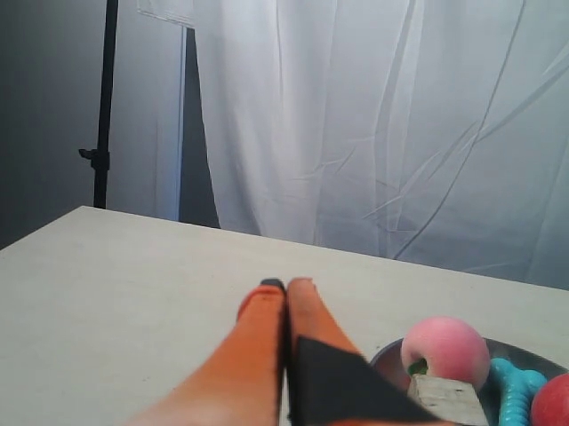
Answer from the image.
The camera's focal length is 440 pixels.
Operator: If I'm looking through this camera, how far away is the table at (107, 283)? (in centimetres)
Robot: 52 centimetres
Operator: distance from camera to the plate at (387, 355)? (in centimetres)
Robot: 44 centimetres
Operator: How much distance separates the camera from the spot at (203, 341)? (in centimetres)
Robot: 44 centimetres
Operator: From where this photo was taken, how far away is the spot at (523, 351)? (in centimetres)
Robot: 48 centimetres
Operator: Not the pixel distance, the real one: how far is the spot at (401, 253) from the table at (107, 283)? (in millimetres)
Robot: 536 millimetres
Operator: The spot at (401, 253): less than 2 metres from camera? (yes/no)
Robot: yes
